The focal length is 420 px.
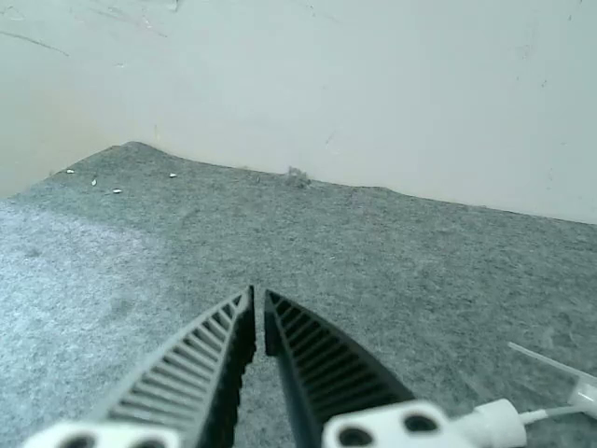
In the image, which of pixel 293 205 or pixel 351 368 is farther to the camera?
pixel 293 205

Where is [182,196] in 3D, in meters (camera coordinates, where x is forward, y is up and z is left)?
(0.510, 0.030, 0.129)

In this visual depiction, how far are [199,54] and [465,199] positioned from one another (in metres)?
0.364

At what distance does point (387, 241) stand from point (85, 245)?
0.313 m

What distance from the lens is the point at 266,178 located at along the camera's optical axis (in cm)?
54.4

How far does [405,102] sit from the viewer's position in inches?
18.32

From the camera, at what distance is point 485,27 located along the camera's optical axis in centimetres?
39.9

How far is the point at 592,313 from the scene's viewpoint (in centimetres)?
37.1

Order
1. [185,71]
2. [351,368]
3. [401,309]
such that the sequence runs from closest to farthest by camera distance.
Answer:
1. [351,368]
2. [401,309]
3. [185,71]

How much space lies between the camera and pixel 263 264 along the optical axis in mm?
423

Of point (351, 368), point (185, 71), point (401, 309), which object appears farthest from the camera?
point (185, 71)

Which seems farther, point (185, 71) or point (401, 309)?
point (185, 71)

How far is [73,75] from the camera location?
58.0cm

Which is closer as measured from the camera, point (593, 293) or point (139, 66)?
point (593, 293)

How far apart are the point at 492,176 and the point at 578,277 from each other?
0.138 m

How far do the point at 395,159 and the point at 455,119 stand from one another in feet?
0.263

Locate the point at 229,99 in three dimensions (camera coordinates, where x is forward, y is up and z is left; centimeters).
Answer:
(53.2, 15.3, 7.5)

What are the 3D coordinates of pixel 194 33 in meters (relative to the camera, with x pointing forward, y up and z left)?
(0.495, 0.219, 0.111)

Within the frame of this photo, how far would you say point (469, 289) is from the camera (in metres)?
0.393

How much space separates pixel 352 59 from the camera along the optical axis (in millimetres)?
456

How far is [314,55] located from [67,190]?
33.1 cm

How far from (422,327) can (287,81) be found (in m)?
0.308

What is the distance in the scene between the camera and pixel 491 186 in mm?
491
